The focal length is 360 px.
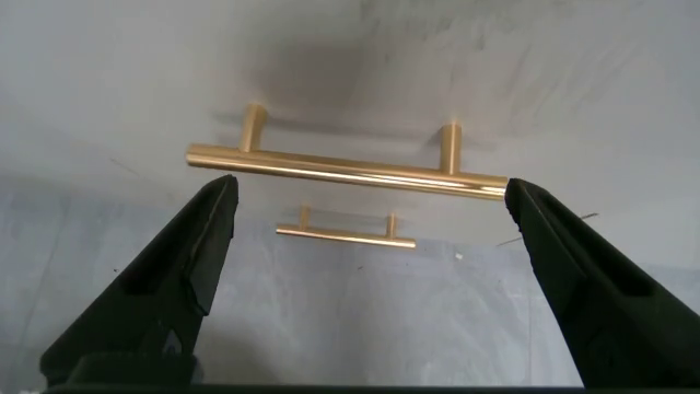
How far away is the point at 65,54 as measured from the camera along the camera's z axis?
0.166 metres

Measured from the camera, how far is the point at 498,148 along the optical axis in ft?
0.676

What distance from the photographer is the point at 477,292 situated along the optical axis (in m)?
0.557

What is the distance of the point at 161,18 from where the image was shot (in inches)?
5.24

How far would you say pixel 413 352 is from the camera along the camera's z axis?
1.749 feet

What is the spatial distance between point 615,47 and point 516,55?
3.1 centimetres

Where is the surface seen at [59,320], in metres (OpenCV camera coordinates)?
(-0.447, 0.192, 0.556)

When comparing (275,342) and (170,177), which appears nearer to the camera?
(170,177)

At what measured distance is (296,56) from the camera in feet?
0.479

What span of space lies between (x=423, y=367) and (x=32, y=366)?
59.1 cm

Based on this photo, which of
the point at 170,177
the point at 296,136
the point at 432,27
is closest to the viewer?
the point at 432,27

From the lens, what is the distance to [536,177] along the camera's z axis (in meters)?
0.244

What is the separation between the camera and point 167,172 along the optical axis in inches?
13.24

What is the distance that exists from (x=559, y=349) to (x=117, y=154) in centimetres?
62.4

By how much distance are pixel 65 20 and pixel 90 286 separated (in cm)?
56.0

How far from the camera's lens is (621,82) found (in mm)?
140

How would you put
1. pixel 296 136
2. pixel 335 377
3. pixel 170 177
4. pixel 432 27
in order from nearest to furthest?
1. pixel 432 27
2. pixel 296 136
3. pixel 170 177
4. pixel 335 377

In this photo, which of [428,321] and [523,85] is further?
[428,321]

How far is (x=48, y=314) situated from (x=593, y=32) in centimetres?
74.3

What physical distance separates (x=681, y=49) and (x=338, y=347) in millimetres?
516

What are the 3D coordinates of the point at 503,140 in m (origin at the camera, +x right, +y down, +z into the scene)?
(0.086, -0.031, 0.197)

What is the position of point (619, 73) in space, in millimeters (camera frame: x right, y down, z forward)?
(104, -47, 135)

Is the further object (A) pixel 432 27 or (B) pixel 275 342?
(B) pixel 275 342
